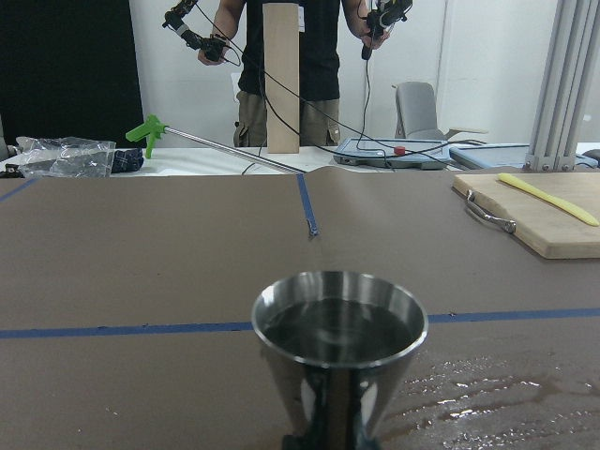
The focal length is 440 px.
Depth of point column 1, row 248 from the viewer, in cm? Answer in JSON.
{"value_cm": 43.5}
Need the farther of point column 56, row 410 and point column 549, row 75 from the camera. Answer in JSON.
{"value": "point column 549, row 75"}
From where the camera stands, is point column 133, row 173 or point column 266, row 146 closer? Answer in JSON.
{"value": "point column 133, row 173"}
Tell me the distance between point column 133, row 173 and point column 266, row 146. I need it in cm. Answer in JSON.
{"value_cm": 44.2}
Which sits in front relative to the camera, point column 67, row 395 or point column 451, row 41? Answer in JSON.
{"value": "point column 67, row 395"}
